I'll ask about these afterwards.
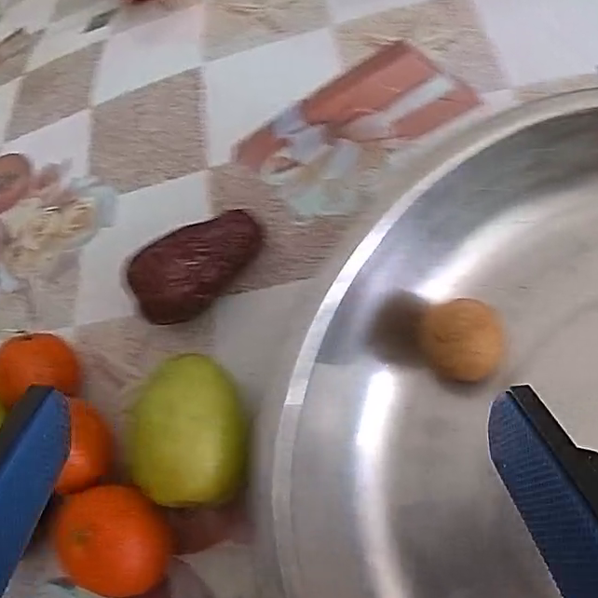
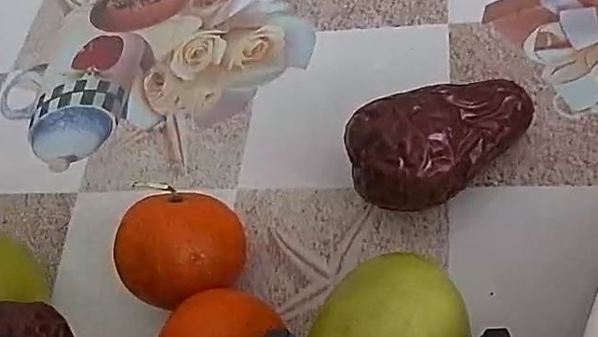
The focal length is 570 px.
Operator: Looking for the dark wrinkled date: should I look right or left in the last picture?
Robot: Right.
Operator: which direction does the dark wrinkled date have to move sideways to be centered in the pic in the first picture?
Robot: Right.
